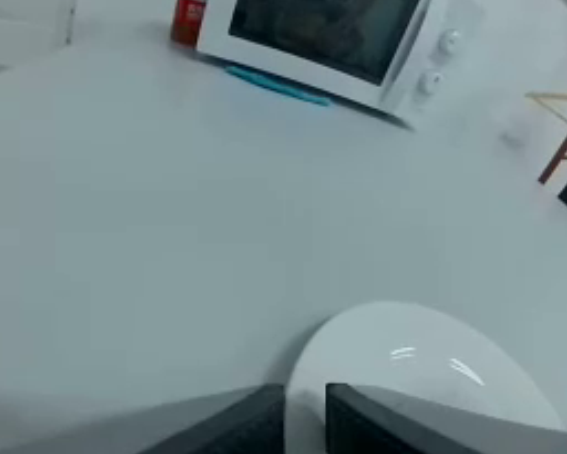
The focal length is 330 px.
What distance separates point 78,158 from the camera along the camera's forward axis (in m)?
0.201

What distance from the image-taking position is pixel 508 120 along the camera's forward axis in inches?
41.67

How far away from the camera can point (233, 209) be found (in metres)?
0.211

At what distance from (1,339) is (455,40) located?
637 mm

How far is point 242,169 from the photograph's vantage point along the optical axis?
0.255 meters

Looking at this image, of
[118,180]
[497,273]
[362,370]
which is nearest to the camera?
[362,370]

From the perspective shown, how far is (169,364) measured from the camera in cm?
11.8

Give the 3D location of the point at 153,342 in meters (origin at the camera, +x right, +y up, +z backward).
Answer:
(-0.051, -0.045, -0.123)

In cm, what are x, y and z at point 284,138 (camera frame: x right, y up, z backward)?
(0.1, 9.2, -33.8)

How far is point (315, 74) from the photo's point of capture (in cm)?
50.7

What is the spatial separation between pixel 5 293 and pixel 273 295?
0.119m

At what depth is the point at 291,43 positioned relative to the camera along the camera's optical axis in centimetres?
47.8

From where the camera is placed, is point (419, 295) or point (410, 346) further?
point (419, 295)

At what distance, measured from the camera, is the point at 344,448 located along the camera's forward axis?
0.093 m

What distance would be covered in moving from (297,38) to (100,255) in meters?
0.461

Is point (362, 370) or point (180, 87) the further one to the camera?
point (180, 87)

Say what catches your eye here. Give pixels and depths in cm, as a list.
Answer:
- plate (450, 355): 14.4 cm

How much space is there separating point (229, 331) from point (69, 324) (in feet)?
0.210
